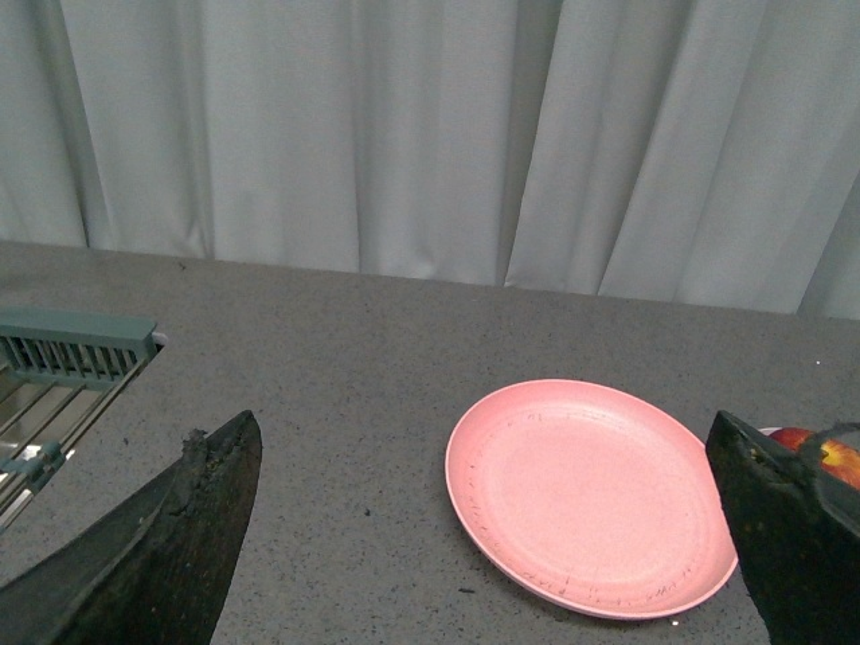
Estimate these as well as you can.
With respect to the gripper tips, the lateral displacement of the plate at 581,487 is 114 millimetres to the right.
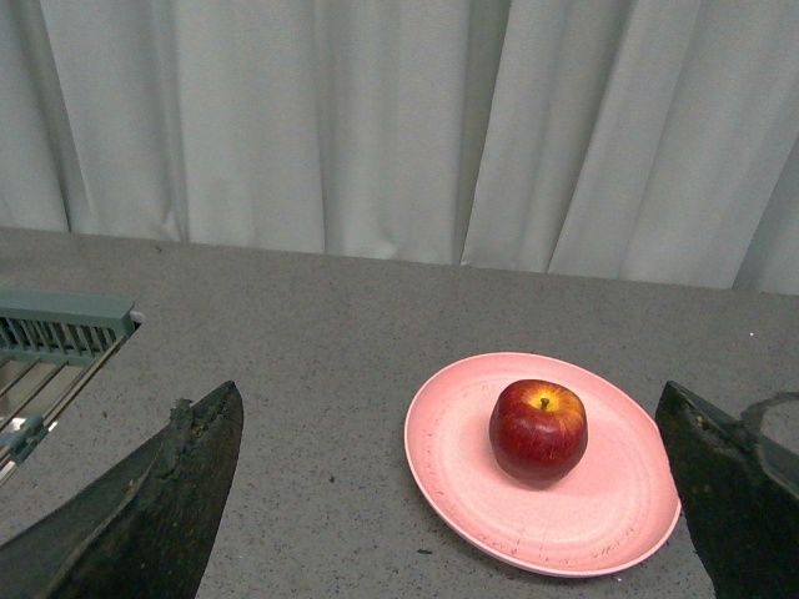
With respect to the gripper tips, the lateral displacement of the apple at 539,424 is 96 millimetres to the right.
